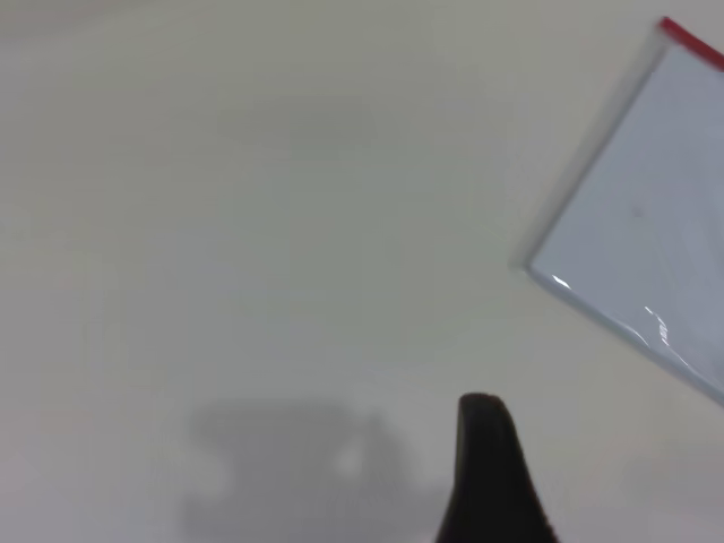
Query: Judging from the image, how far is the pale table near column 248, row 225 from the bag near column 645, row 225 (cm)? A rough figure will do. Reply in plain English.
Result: In the real scene, the pale table near column 248, row 225 and the bag near column 645, row 225 are separated by 28 cm, point to point.
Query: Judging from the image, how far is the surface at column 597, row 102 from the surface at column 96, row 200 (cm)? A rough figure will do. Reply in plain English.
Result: In the real scene, the surface at column 597, row 102 and the surface at column 96, row 200 are separated by 36 cm, point to point.
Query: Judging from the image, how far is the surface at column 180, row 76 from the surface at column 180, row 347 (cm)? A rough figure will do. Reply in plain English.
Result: In the real scene, the surface at column 180, row 76 and the surface at column 180, row 347 are separated by 19 cm, point to point.
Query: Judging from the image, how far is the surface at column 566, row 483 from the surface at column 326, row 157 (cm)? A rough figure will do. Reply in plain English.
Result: In the real scene, the surface at column 566, row 483 and the surface at column 326, row 157 are separated by 27 cm, point to point.
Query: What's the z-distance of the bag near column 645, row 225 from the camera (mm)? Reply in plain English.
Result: The bag near column 645, row 225 sits 493 mm from the camera.
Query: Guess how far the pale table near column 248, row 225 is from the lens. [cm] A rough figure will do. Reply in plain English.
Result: The camera sees the pale table near column 248, row 225 at a depth of 47 cm.
